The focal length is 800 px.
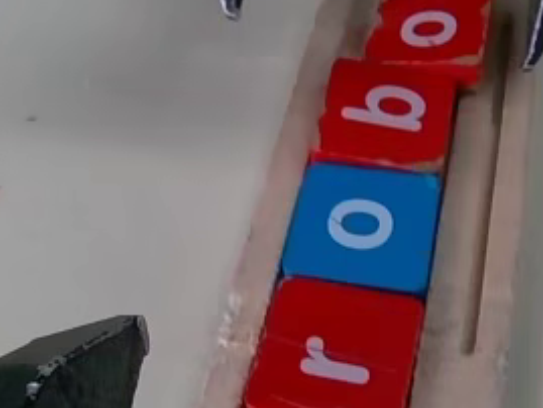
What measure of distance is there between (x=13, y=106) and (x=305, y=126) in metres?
0.074

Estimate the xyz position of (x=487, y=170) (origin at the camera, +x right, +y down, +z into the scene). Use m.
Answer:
(0.051, -0.008, 0.185)

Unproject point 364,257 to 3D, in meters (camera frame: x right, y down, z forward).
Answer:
(0.020, 0.011, 0.168)

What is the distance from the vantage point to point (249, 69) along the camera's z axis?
212 millimetres

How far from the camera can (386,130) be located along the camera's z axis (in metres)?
0.189

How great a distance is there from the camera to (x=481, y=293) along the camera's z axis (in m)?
0.166

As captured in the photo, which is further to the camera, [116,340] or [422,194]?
[422,194]

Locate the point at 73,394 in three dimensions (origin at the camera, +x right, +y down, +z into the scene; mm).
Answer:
(-19, 19, 79)

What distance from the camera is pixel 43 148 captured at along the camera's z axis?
20.0cm

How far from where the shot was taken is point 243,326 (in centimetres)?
16.3

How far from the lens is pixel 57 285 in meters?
0.177

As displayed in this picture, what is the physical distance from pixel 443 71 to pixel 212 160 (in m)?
0.061

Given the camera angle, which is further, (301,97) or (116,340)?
(301,97)

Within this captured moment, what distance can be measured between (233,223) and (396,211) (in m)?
0.037

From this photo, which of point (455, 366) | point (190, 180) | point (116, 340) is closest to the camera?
point (116, 340)

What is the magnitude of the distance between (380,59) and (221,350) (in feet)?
0.286

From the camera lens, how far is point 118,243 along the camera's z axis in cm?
18.3

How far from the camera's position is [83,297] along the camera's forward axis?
0.574 ft

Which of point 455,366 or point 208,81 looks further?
point 208,81

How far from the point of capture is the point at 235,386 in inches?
6.14

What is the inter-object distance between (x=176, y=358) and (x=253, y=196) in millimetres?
44

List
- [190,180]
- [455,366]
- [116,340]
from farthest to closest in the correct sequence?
[190,180] > [455,366] > [116,340]
